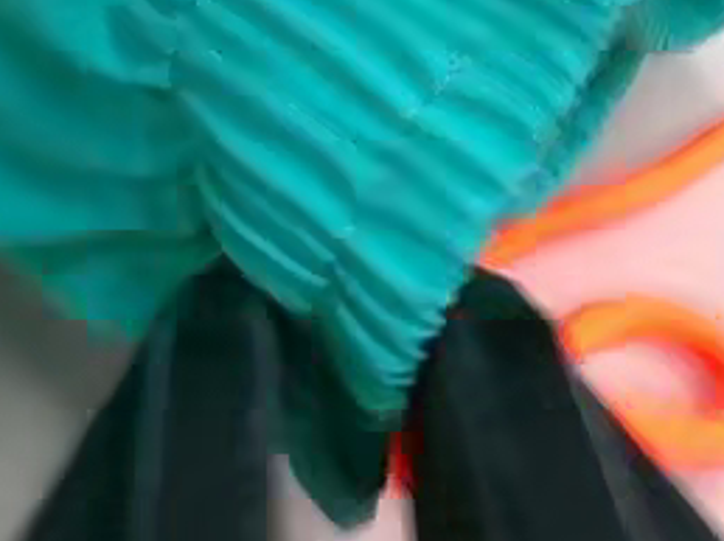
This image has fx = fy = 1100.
[request] Could you estimate how far the surface at (234,113) is from the camera? (in centimeters)
[reply] 8.5
[request] What's the extra depth of the orange drawstring at (663,337) beyond the gathered waistband at (425,116)? (in centimeters)
[reply] 6.5
[request] Camera distance of the surface at (259,79)? (in centimeters)
[reply] 8.5
